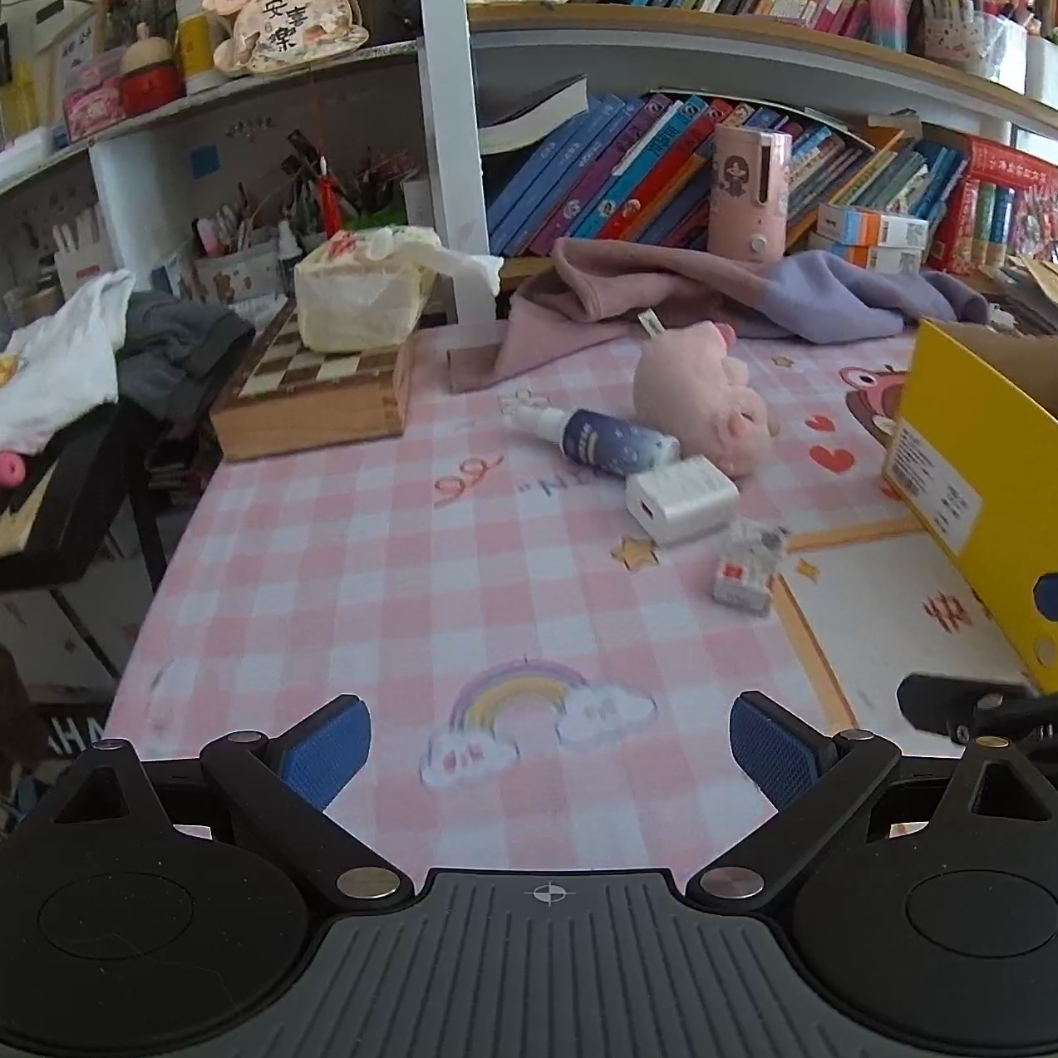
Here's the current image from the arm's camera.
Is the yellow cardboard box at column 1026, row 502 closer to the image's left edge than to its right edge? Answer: No
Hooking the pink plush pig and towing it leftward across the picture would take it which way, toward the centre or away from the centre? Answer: Toward the centre
